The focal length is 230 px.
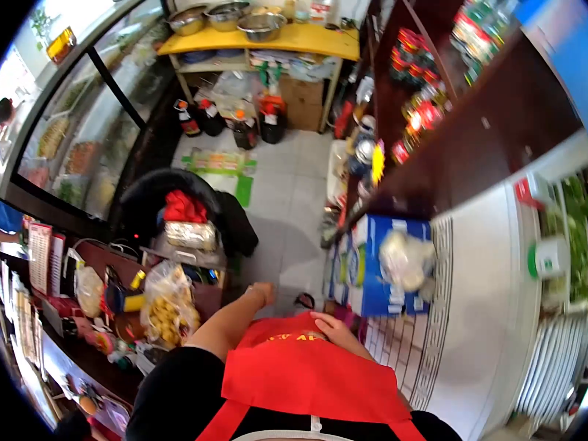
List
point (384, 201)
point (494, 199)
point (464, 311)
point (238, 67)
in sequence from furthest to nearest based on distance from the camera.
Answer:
point (238, 67), point (384, 201), point (464, 311), point (494, 199)

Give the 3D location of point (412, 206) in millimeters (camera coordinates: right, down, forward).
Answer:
(360, -41, 618)

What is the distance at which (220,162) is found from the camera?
4.956ft

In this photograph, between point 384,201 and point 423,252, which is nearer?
point 423,252

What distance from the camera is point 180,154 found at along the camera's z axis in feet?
5.208

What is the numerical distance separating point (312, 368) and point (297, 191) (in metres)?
1.267

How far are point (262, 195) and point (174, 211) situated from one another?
67.5 cm

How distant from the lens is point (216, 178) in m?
1.496

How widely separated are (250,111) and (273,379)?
4.497 ft

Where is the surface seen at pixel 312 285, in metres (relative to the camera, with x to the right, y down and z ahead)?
(0.109, 0.388, 1.311)

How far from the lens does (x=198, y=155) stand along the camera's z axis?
1.536 m

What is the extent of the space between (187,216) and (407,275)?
2.894 ft

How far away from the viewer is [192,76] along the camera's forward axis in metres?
1.129

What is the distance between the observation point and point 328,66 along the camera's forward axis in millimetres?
1003

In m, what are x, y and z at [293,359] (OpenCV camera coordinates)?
(-0.004, 0.191, 0.266)

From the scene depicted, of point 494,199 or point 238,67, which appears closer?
point 494,199

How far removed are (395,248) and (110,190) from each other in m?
1.491

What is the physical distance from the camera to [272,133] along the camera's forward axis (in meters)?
1.445

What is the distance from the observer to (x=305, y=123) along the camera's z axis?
152.5 centimetres

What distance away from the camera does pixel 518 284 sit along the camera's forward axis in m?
0.247

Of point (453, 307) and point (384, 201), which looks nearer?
point (453, 307)

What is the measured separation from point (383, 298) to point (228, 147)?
1443 millimetres

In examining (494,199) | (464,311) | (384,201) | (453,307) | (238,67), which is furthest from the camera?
(238,67)
